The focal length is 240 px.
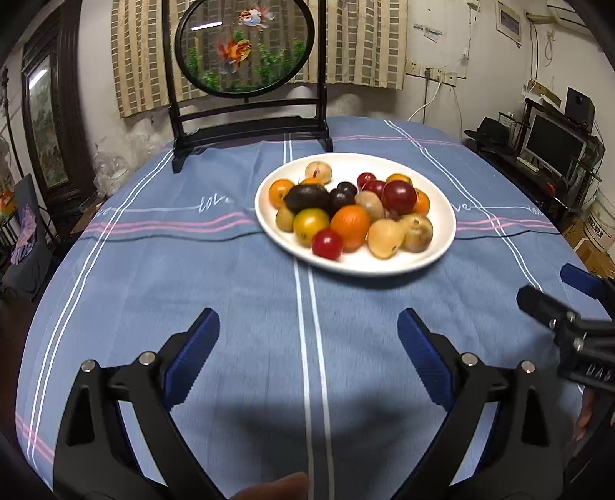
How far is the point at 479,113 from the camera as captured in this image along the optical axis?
3.272 feet

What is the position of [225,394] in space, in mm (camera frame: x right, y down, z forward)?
(-62, 115, 147)

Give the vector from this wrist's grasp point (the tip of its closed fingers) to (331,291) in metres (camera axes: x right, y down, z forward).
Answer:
(0.023, 0.010, 0.089)

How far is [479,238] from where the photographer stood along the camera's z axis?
26.7cm

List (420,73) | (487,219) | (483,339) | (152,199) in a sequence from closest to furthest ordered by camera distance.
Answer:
(483,339)
(487,219)
(152,199)
(420,73)

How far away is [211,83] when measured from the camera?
1.294ft

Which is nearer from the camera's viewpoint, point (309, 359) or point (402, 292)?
point (309, 359)

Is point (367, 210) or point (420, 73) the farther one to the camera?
point (420, 73)

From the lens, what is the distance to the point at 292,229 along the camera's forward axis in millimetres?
252

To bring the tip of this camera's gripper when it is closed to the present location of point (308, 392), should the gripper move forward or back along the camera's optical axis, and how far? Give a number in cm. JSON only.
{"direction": "forward", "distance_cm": 2.1}

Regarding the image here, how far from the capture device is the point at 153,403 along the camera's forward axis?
4.5 cm

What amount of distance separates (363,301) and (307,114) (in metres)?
1.088

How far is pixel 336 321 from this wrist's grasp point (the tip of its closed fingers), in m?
0.080

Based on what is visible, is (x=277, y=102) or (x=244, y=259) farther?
(x=277, y=102)

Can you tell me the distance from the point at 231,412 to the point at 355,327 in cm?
12.5

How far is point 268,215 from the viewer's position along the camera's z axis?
0.890 feet

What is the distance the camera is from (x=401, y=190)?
240mm

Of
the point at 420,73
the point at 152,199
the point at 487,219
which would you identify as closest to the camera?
the point at 487,219

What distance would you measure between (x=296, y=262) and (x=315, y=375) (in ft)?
0.376

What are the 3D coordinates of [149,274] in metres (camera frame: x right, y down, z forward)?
(-0.183, 0.036, 0.229)

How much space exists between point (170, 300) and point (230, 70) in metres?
0.463

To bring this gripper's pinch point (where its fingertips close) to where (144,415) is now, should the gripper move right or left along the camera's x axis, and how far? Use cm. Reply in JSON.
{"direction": "left", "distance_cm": 4.4}

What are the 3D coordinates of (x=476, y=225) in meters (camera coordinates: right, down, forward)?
(0.252, -0.027, 0.285)

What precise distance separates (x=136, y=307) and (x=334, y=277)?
0.213 metres

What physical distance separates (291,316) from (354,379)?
7.8 cm

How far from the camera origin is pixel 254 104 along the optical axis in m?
0.449

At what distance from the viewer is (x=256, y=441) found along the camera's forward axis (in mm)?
120
